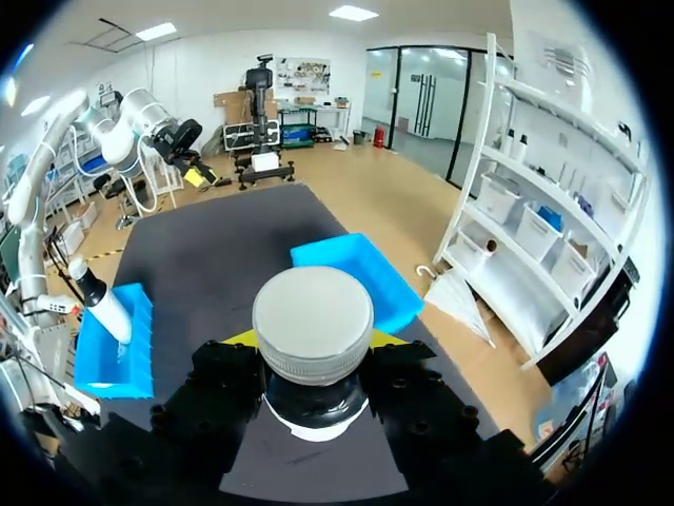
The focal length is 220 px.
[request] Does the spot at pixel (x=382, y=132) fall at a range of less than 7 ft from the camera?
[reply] Nope
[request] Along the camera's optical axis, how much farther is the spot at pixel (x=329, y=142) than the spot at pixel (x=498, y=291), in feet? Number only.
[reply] 9
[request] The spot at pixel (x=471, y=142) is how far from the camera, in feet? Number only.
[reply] 8
